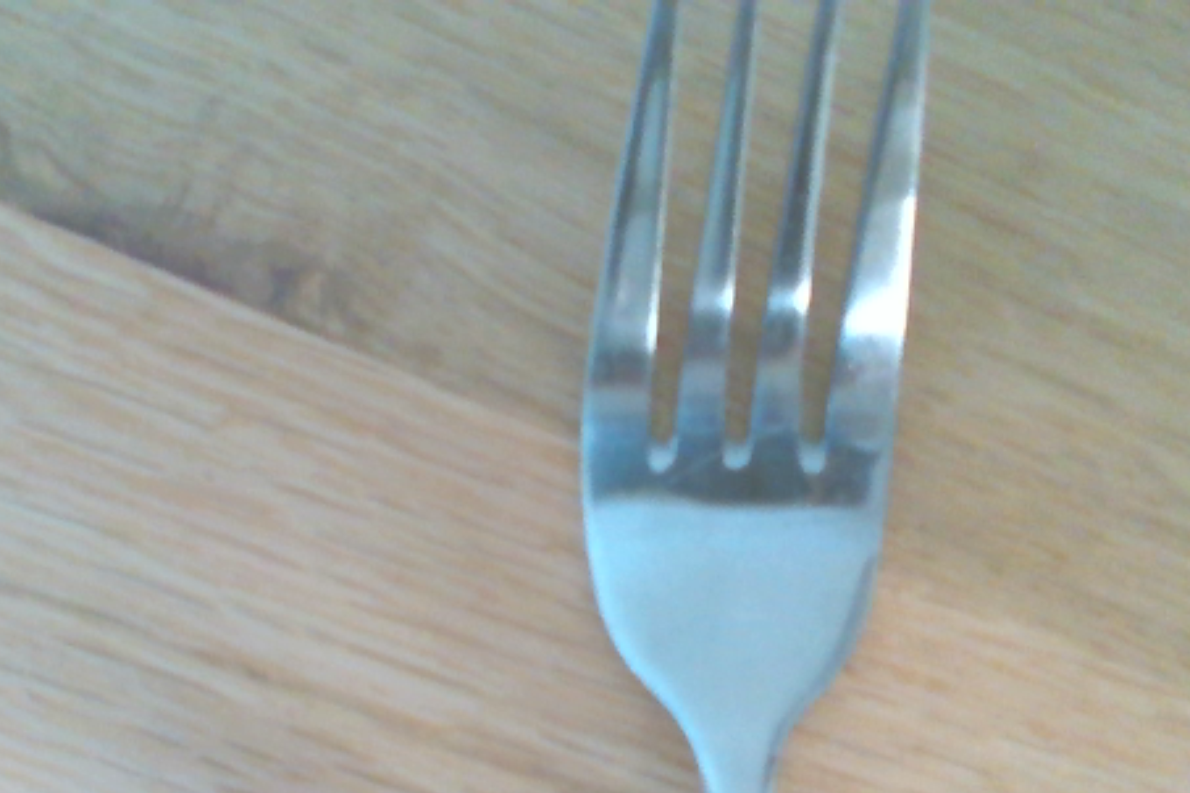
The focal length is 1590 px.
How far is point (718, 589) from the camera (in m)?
0.138
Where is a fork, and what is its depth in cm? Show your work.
Position in the image: (747, 565)
Endpoints: (599, 610), (858, 636)
Span in the image = √((858 - 599)² + (636 - 610)²) = 260 px
True span ≈ 2.2 cm
Depth = focal length × true span / span in the image = 1590 × 2.2 / 260 = 13.5 cm
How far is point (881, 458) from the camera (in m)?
0.140
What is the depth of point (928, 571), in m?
0.141
